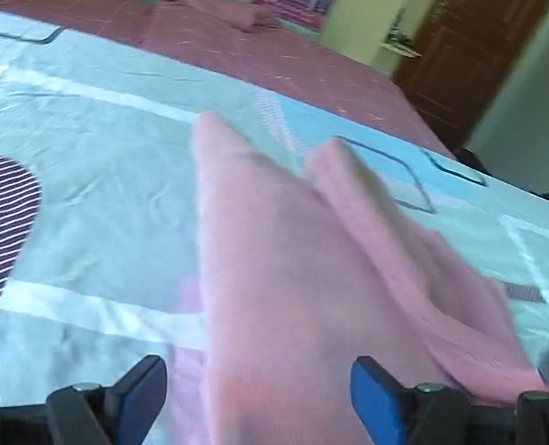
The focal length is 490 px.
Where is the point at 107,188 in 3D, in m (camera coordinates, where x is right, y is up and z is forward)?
(-0.107, 0.023, 0.300)

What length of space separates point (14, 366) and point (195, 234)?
0.146 metres

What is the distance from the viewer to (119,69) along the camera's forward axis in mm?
442

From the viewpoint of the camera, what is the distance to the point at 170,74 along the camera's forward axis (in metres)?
0.475

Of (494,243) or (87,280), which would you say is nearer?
(87,280)

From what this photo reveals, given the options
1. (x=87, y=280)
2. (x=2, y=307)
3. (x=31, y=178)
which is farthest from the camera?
(x=31, y=178)

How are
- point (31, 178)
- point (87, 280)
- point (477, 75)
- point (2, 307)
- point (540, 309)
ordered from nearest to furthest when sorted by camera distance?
point (2, 307), point (87, 280), point (31, 178), point (540, 309), point (477, 75)

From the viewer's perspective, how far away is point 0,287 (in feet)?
0.683

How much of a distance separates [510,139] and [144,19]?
272.6 cm

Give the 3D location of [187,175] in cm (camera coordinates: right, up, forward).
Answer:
(-6.2, 3.4, 34.8)

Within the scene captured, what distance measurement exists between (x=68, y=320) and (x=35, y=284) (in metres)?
0.028

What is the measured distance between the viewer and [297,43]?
1800 mm

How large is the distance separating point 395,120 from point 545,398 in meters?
1.456

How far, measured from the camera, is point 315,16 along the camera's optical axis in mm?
2374

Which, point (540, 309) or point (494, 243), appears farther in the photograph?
point (494, 243)

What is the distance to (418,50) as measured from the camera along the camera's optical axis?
3.000 metres

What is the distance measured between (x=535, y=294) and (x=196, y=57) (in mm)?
1047

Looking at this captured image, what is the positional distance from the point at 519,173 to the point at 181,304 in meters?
3.312

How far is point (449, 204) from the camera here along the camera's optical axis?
1.708 ft

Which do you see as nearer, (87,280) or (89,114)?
(87,280)

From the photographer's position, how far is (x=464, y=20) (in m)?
2.921

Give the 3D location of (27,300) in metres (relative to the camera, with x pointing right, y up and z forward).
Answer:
(-0.117, -0.036, 0.210)

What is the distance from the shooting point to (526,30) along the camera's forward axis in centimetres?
298.9
